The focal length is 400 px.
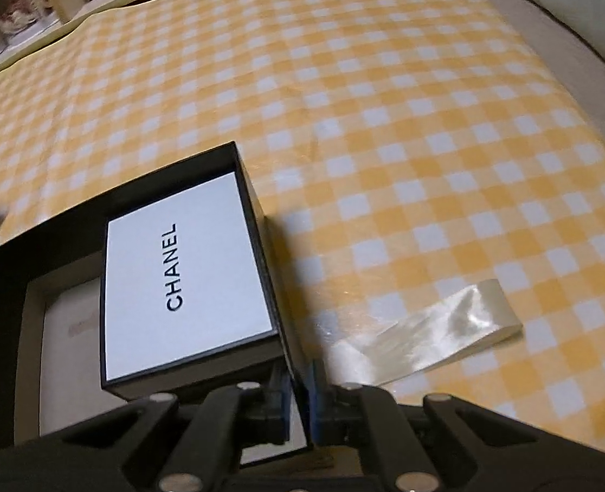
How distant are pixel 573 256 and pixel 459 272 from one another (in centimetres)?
8.0

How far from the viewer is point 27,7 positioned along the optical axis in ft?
1.73

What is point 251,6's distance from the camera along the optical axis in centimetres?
43.9

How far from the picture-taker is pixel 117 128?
370mm

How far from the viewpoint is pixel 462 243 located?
235 millimetres

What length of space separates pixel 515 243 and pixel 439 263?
5.3cm

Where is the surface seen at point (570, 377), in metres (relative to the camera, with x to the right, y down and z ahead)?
(0.146, 0.070, 0.177)

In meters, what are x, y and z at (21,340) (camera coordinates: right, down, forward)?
(-0.178, 0.058, 0.207)

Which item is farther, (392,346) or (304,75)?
(304,75)

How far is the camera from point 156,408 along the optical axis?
0.08 meters

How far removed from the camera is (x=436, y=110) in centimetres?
30.0

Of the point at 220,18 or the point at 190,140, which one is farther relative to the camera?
the point at 220,18

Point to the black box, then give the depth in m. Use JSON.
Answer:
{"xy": [2, 315], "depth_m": 0.196}

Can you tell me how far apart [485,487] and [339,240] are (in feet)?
0.68

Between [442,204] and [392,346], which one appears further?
[442,204]

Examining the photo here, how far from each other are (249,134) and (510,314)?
0.24 m

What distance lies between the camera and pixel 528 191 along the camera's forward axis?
246mm

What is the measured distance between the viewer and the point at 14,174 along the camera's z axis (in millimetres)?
374
